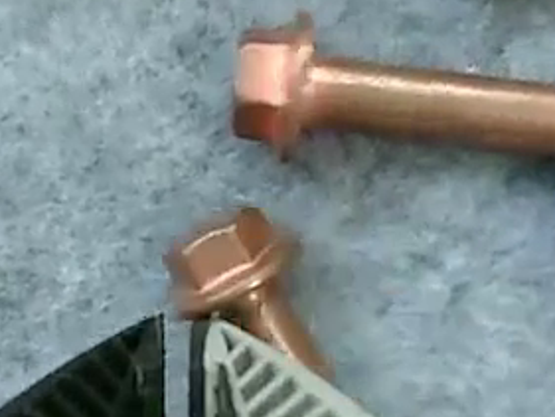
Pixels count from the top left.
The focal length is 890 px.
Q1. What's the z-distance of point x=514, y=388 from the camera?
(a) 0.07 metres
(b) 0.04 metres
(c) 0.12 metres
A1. (c)

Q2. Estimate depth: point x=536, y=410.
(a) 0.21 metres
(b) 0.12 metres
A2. (b)

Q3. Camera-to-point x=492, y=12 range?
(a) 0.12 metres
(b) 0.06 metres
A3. (a)

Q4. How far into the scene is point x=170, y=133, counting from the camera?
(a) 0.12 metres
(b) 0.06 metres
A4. (a)

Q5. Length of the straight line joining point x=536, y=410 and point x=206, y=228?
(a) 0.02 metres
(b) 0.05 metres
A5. (b)

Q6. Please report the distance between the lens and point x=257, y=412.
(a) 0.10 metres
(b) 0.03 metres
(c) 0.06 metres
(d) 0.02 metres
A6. (a)

